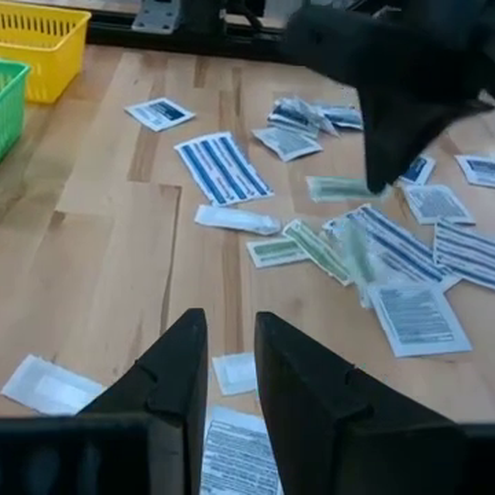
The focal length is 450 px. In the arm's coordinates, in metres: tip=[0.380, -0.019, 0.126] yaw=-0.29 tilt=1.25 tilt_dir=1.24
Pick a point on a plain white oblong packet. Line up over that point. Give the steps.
Plain white oblong packet: pixel (212, 215)
Going straight down, the gripper lands: below the picture
Offset right in the picture ≈ 0.013 m
Offset up in the picture ≈ 0.196 m
Picture right, in the arm's axes = (cos(yaw), sin(yaw)) = (cos(-0.29), sin(-0.29)) = (0.958, -0.286)
Picture up, in the arm's axes = (-sin(yaw), cos(yaw)) = (0.286, 0.958)
Move = offset right × picture right + offset up × picture up = 0.013 × (0.958, -0.286) + 0.196 × (0.286, 0.958) = (0.069, 0.184) m
Goal = tip + move = (0.380, -0.019) + (0.069, 0.184) = (0.449, 0.165) m
Length of the move = √(0.069² + 0.184²) = 0.197 m
Lined up before moving (within 0.02 m)? 0.197 ≥ 0.02, so no
